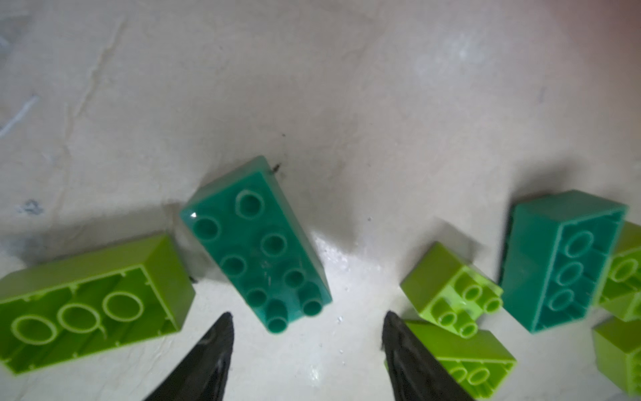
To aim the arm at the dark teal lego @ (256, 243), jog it 1.8 cm left and 3.5 cm up.
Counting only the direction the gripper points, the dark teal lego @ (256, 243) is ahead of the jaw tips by 0.5 cm.
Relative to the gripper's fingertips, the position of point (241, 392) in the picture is lower.
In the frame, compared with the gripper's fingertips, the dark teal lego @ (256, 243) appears higher.
